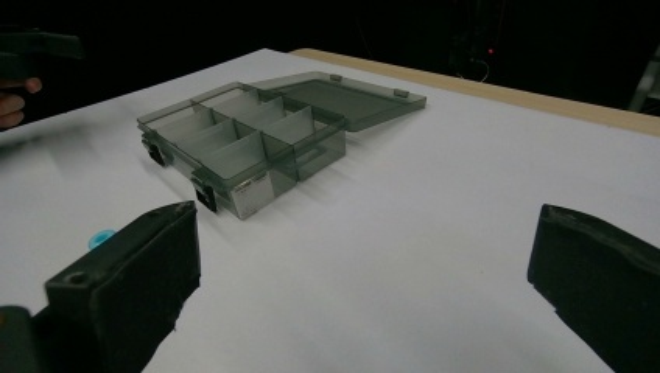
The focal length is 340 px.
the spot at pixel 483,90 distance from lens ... 0.450 metres.
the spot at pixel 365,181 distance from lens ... 0.301 metres.
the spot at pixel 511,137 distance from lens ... 0.330 metres.
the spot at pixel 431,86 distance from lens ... 0.476 metres.
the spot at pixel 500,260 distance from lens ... 0.215 metres.
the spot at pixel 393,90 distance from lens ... 0.440 metres.
